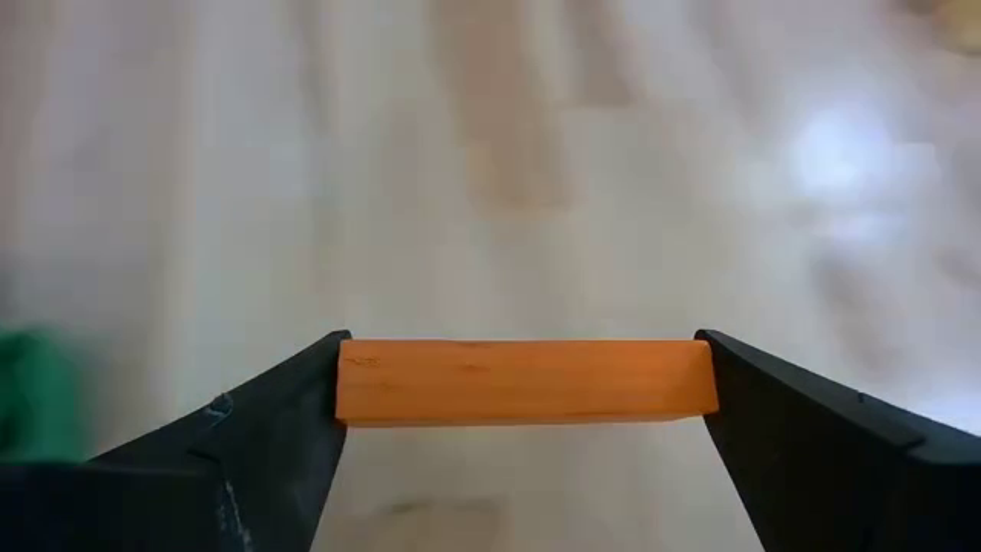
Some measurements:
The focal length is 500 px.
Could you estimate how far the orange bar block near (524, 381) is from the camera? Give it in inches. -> 3.5 in or so.
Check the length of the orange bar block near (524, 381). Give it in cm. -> 7.1 cm or so.
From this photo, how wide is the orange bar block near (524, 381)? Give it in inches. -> 0.6 in or so.
